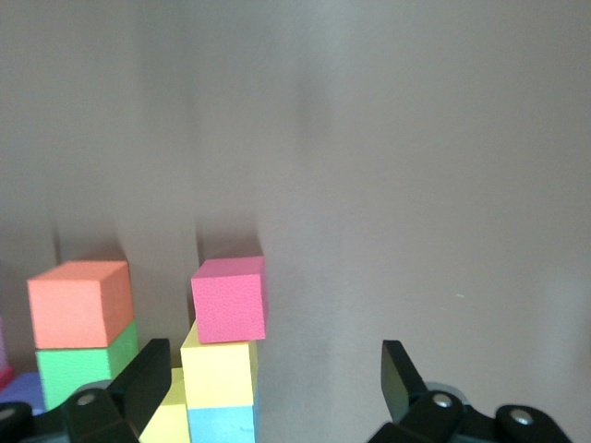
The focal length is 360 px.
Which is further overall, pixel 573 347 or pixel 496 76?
pixel 573 347

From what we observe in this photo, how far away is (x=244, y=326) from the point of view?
299mm

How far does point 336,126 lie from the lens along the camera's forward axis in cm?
33.3

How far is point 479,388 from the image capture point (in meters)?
0.388

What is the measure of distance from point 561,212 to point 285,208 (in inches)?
10.85

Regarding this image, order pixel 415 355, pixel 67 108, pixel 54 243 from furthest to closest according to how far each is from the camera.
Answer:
pixel 415 355 → pixel 54 243 → pixel 67 108

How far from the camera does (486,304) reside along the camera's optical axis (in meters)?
0.370

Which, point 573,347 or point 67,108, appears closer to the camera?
point 67,108

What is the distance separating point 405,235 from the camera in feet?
1.161

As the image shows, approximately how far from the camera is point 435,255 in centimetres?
35.8

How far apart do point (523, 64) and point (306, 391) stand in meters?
0.387

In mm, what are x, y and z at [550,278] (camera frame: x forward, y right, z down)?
(367, 261, 55)

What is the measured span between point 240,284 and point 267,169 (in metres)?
0.113

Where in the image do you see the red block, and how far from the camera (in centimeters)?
(230,299), 29.3 centimeters

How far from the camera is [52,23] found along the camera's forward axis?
309 millimetres

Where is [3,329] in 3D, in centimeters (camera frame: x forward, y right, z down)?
(36.1, -30.0, 10.6)

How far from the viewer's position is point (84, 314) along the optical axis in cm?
29.8

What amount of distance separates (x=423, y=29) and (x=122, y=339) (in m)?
0.397
